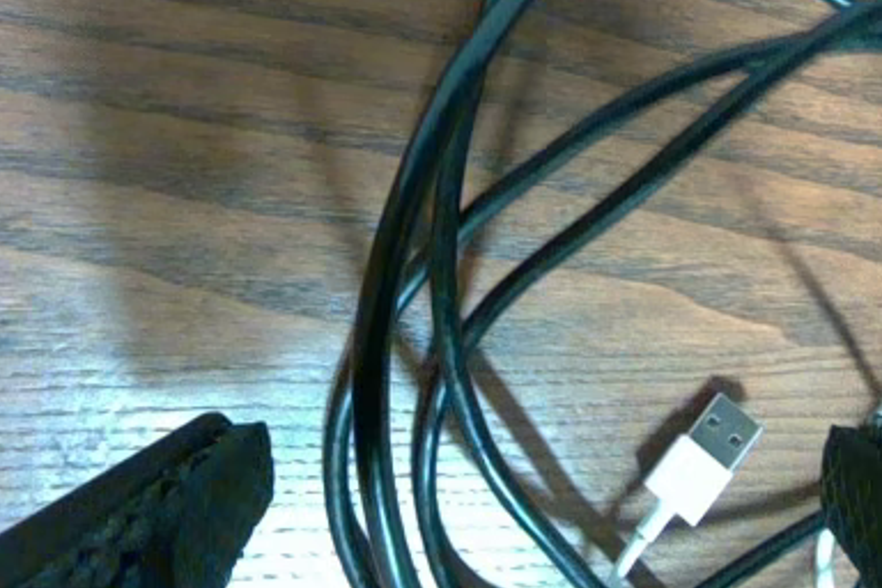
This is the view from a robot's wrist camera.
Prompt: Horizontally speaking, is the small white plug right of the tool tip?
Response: Yes

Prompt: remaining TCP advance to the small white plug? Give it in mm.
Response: 47 mm

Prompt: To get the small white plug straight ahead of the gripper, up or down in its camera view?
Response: Down

